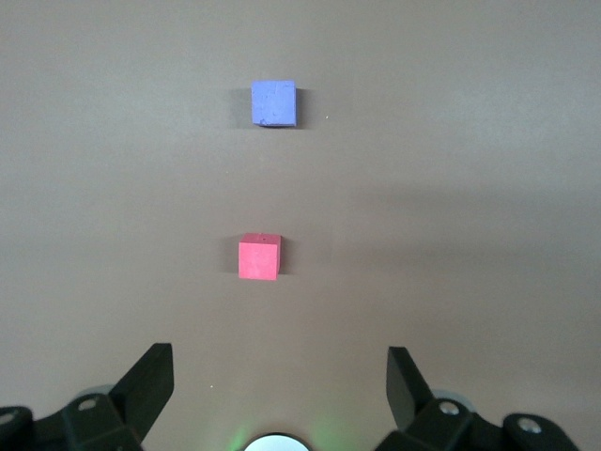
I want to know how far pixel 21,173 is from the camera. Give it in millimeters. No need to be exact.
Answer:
About 604 millimeters.
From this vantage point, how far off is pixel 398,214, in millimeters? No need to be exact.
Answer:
608 millimeters or so.
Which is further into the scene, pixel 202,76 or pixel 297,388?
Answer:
Pixel 297,388.
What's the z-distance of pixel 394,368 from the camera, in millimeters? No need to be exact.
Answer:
It's 140 millimeters away.
